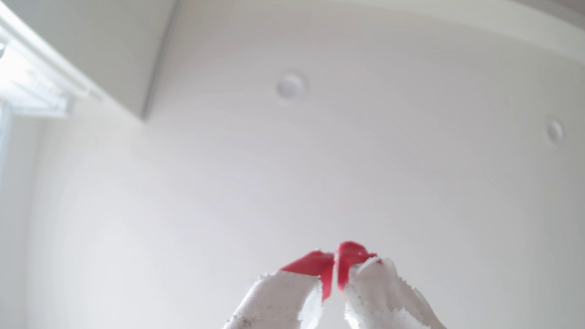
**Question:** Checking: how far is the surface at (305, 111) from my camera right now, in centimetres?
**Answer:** About 95.6 centimetres from the camera.

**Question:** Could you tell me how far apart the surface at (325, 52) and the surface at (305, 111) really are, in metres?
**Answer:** 0.162 metres or so.

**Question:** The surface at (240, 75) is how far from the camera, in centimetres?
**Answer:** About 97.6 centimetres.

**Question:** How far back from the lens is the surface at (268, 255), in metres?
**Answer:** It's roughly 0.903 metres from the lens.

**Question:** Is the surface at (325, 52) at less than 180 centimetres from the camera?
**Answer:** Yes

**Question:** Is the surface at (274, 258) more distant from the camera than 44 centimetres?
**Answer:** Yes

